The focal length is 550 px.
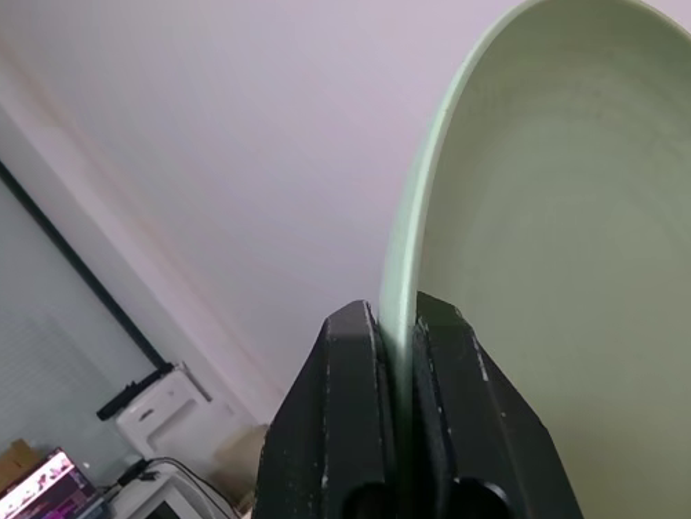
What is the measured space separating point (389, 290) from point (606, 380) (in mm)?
89

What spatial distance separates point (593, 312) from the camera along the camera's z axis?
144mm

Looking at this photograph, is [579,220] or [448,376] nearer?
[448,376]

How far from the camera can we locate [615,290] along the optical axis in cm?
15.1

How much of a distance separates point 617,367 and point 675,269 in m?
0.044

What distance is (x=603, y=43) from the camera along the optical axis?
150mm

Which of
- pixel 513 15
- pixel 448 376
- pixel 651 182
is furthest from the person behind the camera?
pixel 651 182

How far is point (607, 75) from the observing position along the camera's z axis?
155 mm

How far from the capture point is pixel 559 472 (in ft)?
0.205

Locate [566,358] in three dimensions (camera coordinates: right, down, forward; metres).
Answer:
(0.055, 0.025, 0.135)

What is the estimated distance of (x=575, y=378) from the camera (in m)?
0.136

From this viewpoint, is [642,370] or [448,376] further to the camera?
[642,370]

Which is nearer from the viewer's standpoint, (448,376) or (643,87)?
(448,376)

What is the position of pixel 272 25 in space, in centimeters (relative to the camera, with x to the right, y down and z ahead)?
(-11.1, -35.4, 83.4)

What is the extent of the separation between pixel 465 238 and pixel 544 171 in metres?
0.036

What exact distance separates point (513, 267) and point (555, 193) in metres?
0.027

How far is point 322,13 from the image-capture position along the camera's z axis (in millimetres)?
778

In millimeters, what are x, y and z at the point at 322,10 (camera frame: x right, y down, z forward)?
(-33, -350, 775)

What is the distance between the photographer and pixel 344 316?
0.263 feet

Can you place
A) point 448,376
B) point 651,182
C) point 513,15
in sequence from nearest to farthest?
point 448,376
point 513,15
point 651,182

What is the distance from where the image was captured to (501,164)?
13.4 centimetres

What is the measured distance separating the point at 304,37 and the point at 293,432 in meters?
0.829

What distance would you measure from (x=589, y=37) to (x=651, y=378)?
3.73 inches
